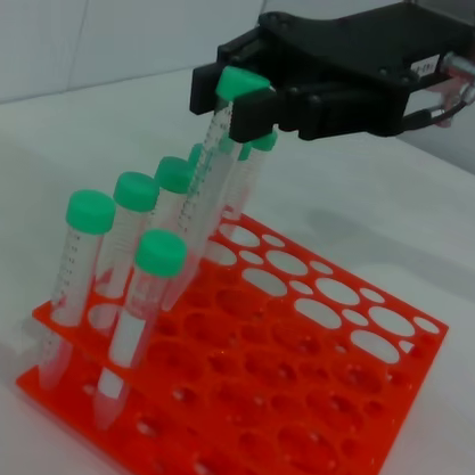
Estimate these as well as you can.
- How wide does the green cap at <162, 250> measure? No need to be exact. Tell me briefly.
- Somewhere near 20 mm.
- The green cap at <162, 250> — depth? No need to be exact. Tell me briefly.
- Estimated at 284 mm.
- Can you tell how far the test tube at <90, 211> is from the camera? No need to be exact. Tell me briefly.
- I'd estimate 292 mm.
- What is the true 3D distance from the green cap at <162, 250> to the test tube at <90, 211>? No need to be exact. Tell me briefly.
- Approximately 35 mm.
